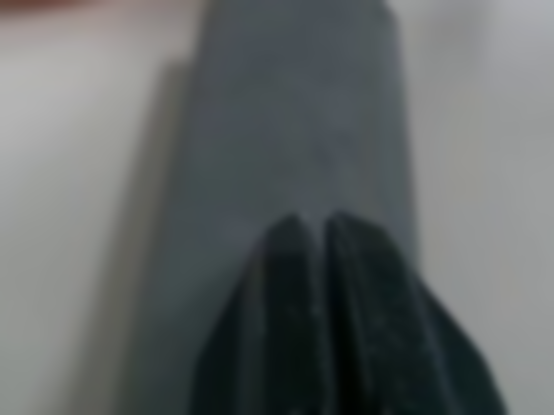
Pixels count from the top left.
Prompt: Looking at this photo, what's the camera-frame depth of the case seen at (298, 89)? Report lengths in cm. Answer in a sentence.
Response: The case seen at (298, 89) appears at a camera distance of 13.5 cm.

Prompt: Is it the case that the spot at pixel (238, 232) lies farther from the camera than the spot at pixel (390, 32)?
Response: no

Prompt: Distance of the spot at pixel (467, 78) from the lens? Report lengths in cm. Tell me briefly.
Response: The depth of the spot at pixel (467, 78) is 18.6 cm.

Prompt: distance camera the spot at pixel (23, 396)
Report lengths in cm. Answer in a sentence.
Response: Measured from the camera, the spot at pixel (23, 396) is 12.8 cm away.

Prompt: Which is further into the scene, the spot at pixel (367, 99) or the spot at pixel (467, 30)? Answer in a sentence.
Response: Of the spot at pixel (367, 99) and the spot at pixel (467, 30), the one farther from the camera is the spot at pixel (467, 30).

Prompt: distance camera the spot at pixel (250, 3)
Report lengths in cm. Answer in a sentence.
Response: The camera sees the spot at pixel (250, 3) at a depth of 15.2 cm.

